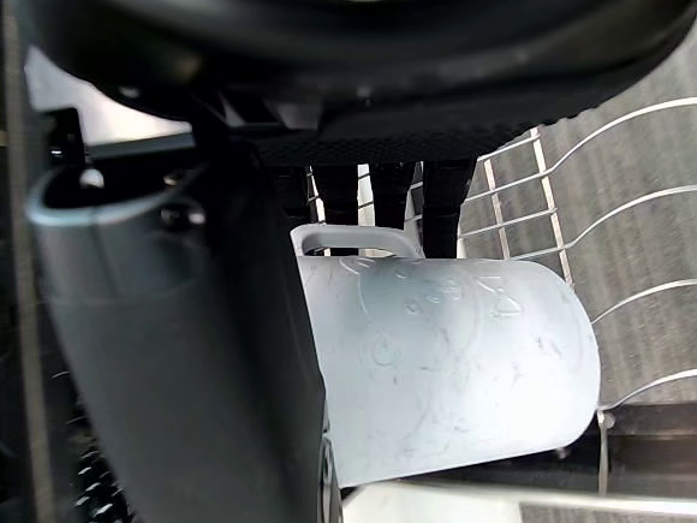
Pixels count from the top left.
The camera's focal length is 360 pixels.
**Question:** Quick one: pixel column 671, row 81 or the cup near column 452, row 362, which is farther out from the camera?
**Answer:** Pixel column 671, row 81.

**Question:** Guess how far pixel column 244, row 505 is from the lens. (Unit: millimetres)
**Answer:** Approximately 53 mm.

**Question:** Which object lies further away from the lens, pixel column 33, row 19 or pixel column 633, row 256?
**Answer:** Pixel column 633, row 256.

